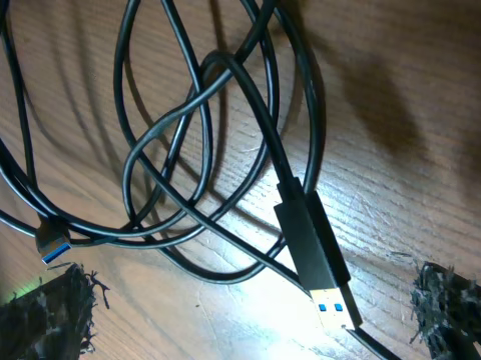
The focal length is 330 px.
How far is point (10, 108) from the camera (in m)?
0.225
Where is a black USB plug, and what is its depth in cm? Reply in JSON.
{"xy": [312, 243], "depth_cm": 9.7}
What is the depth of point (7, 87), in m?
0.220
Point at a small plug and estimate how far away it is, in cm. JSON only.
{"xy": [53, 235], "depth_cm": 16.0}
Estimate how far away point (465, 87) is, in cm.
11.1
